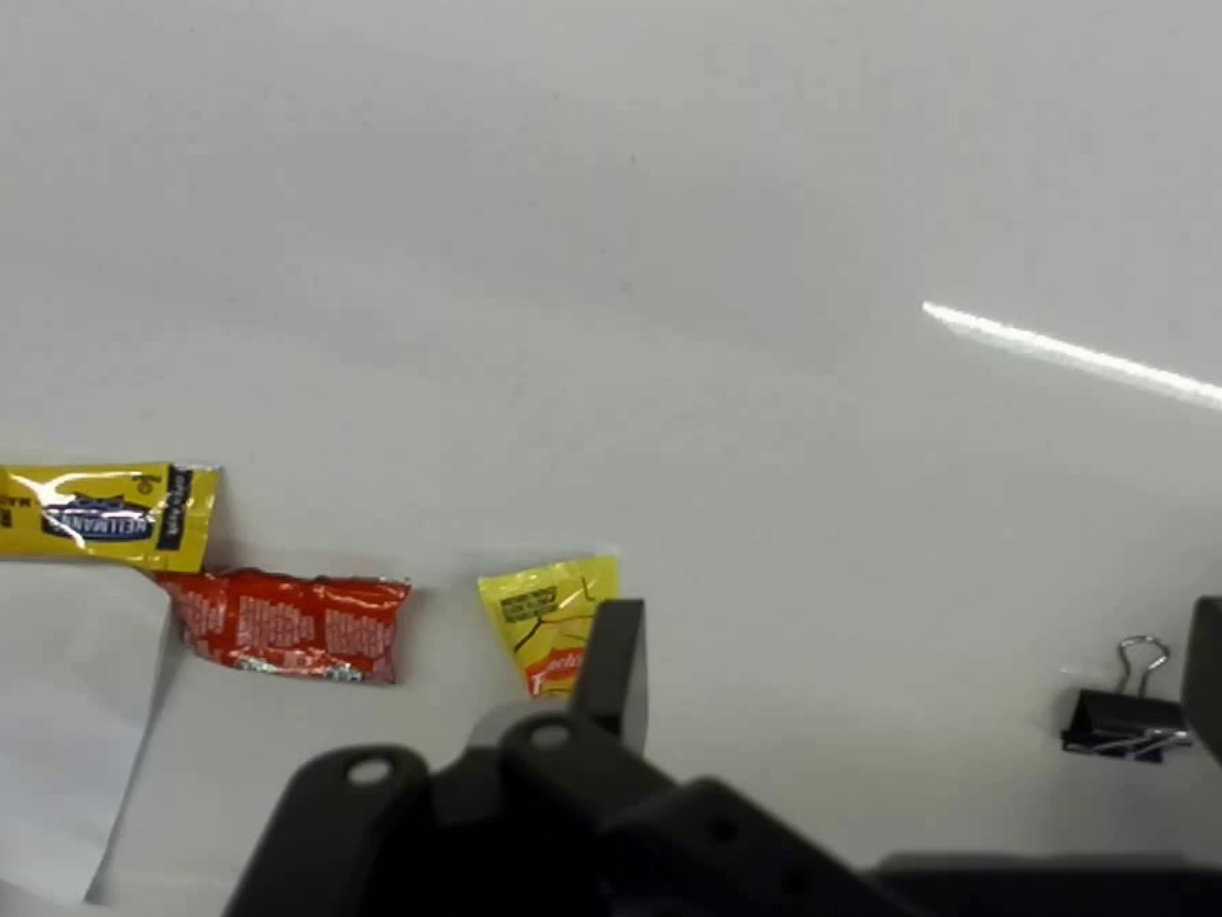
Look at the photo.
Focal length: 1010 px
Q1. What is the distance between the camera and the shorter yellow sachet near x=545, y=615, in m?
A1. Depth: 0.285 m.

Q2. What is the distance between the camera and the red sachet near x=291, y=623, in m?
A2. Depth: 0.276 m.

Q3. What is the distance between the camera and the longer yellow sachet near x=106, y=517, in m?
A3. Depth: 0.262 m.

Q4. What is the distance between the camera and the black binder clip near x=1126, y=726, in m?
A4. Depth: 0.307 m.

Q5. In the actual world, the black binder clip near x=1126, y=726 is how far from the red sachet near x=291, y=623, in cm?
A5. Around 24.4 cm, point to point.

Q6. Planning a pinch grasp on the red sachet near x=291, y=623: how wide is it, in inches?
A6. Approximately 1.1 in.

